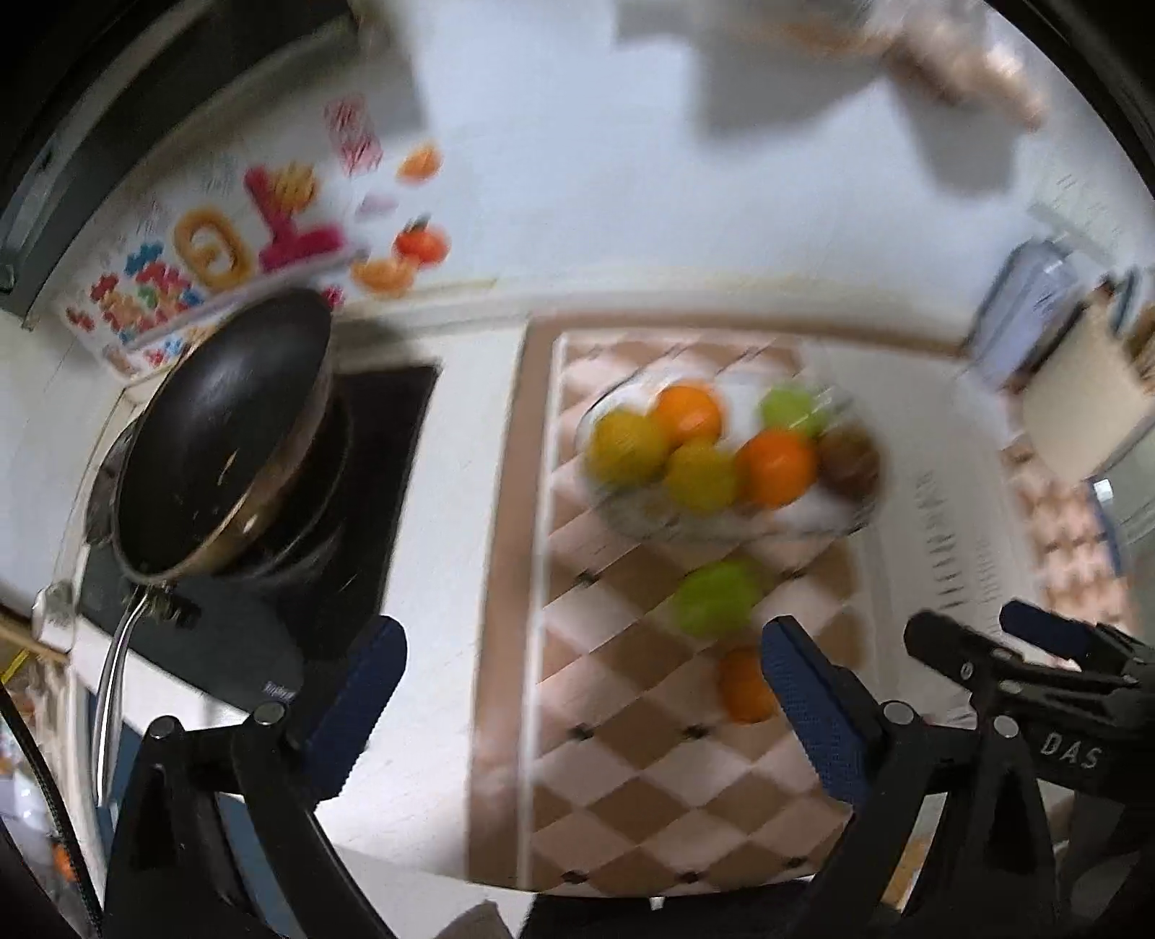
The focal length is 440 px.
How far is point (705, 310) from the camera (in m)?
0.46
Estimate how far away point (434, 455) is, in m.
0.41
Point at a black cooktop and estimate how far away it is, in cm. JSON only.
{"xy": [246, 647], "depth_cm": 32.3}
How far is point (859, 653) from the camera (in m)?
0.29
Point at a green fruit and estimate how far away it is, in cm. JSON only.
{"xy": [715, 601], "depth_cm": 27.7}
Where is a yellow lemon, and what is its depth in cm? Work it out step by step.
Location: (627, 451)
Edges: (590, 438), (664, 462)
Apparent span = √((664 − 590)² + (462 − 438)²) = 78 px
Real span ≈ 5.7 cm
Depth = focal length × real span / apparent span = 440 × 5.7 / 78 = 32.2 cm
